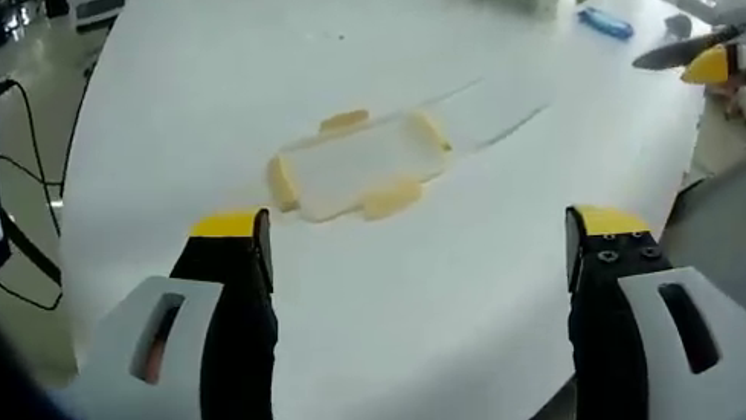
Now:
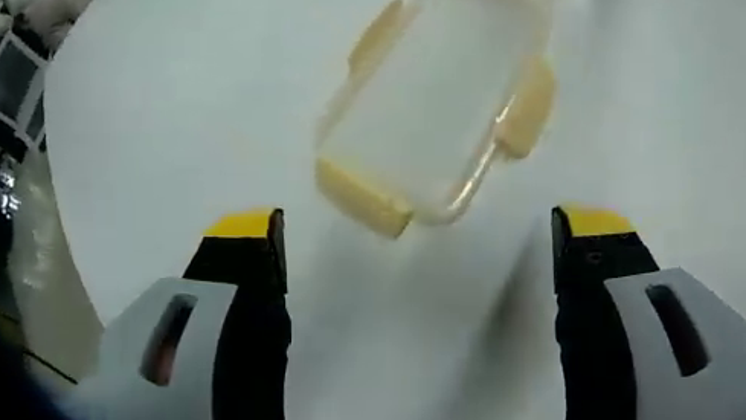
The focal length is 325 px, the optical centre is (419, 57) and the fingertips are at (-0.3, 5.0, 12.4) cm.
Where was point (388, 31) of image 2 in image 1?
[349, 125]
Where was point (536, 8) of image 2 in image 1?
[443, 159]
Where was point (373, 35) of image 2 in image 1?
[339, 121]
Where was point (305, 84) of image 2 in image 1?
[293, 123]
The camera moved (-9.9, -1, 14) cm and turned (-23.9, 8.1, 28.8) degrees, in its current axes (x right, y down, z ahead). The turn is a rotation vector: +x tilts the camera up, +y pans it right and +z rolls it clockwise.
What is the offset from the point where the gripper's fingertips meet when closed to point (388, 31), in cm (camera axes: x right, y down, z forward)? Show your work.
Match in image 1: (349, 125)
Lens distortion: small
Corrected for the turn = (349, 125) rotated by (23.9, -8.1, -28.8) degrees = (311, 31)
Parallax in x = 311 − 388 = -77 px
Pixels from centre = 311 − 419 = -108 px
Depth = (focal length × move right − pixels from centre × move ahead) ÷ parallax = (325 × (-9.9) − (-108) × 14) ÷ (-77) = (-3217.5 − (-1512)) ÷ (-77) = -1705.5 ÷ (-77) = 22.1 cm
Right of the camera = (x − centre x) × depth ÷ focal length = (388 − 419) × 22.1 ÷ 325 = -2.1 cm
Down from the camera = (y − centre y) × depth ÷ focal length = (31 − 57) × 22.1 ÷ 325 = -1.8 cm
Offset = (right, down, depth) − fingertips = (-2.1, -1.8, 22.1) − (-0.3, 5.0, 12.4) = (-1.8, -6.8, 9.7) cm
Would the fingertips close on that exact spot? no
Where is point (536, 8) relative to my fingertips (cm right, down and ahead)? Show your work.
Match in image 1: (443, 159)
Lens distortion: small
Corrected for the turn = (443, 159) rotated by (23.9, -8.1, -28.8) degrees = (409, 13)
Parallax in x = 409 − 536 = -127 px
Pixels from centre = 409 − 419 = -10 px
Depth = (focal length × move right − pixels from centre × move ahead) ÷ parallax = (325 × (-9.9) − (-10) × 14) ÷ (-127) = (-3217.5 − (-140)) ÷ (-127) = -3077.5 ÷ (-127) = 24.2 cm
Right of the camera ≈ 9.2 cm
Down from the camera ≈ -3.9 cm
Offset = (right, down, depth) − fingertips = (9.2, -3.9, 24.2) − (-0.3, 5.0, 12.4) = (9.5, -8.9, 11.8) cm
Would the fingertips close on that exact spot? no
